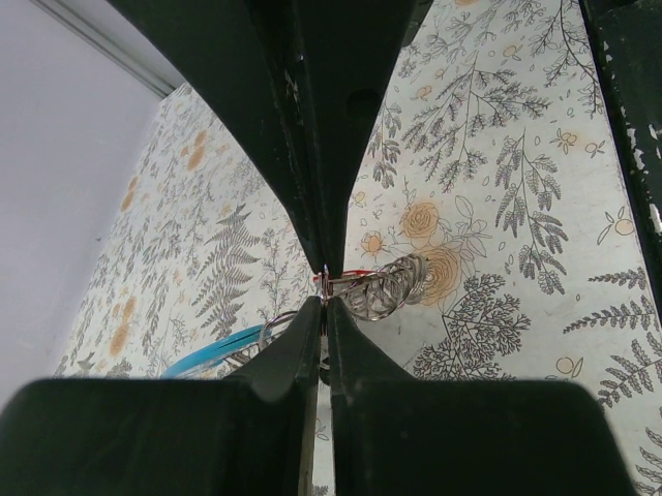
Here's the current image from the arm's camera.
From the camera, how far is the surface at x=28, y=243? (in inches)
24.2 in.
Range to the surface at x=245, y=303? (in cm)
35.7 cm.
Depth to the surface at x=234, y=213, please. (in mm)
435 mm.
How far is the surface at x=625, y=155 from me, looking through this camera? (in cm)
20.5 cm.
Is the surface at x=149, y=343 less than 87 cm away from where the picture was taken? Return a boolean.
True
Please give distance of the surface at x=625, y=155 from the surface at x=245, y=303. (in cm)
29.0 cm.
